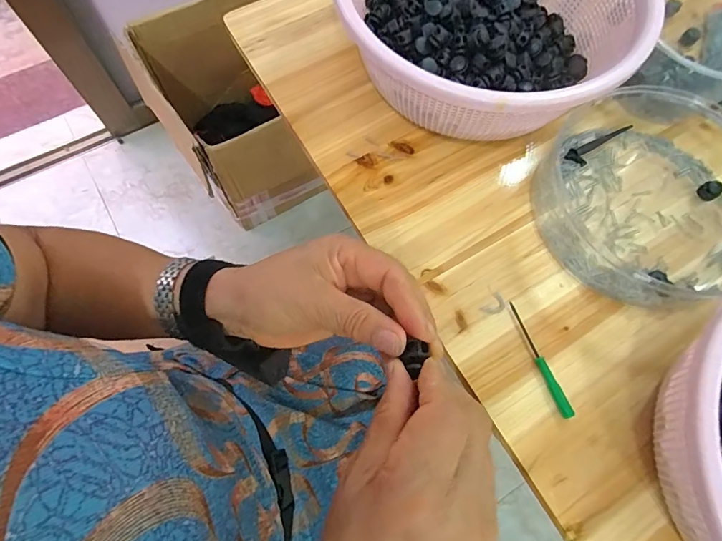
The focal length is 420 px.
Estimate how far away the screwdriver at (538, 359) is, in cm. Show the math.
Edge pixels: (509, 303), (571, 417)
True span across the line of sight ≈ 10.7 cm
Span in pixels = √((571 - 509)² + (417 - 303)²) = 130 px
Distance from the camera = focal length · true span / span in pixels = 420 · 10.7 / 130 = 34.6 cm
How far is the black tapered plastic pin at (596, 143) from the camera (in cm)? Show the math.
Edge pixels: (563, 157), (632, 128)
True span across the line of sight ≈ 7.4 cm
Span in pixels = √((632 - 563)² + (157 - 128)²) = 75 px
Distance from the camera = focal length · true span / span in pixels = 420 · 7.4 / 75 = 41.4 cm
